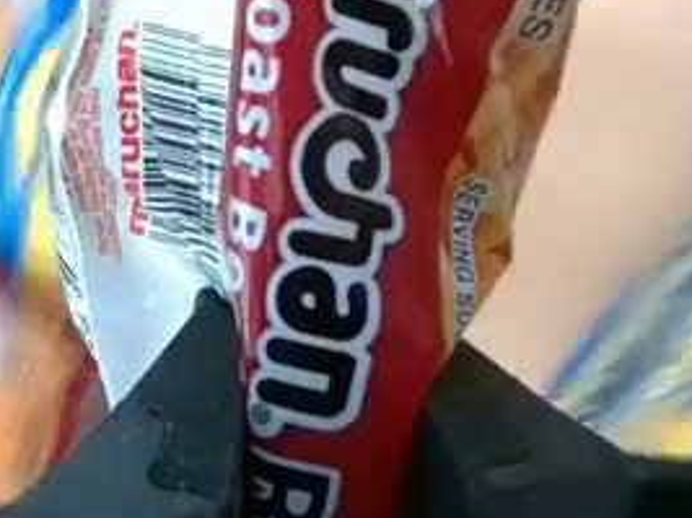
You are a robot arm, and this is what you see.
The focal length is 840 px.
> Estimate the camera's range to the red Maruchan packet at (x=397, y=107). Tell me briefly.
About 8 centimeters.
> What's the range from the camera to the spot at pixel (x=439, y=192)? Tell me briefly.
Roughly 8 centimeters from the viewpoint.
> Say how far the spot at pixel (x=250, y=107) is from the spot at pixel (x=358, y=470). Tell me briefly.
Straight line: 4 centimeters.
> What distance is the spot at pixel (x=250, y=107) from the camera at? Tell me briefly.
8 centimeters from the camera.
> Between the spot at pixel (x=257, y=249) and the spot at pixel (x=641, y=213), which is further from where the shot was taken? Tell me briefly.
The spot at pixel (x=641, y=213), I'd say.
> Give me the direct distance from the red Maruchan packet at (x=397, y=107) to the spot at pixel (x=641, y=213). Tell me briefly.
Estimated: 16 centimeters.
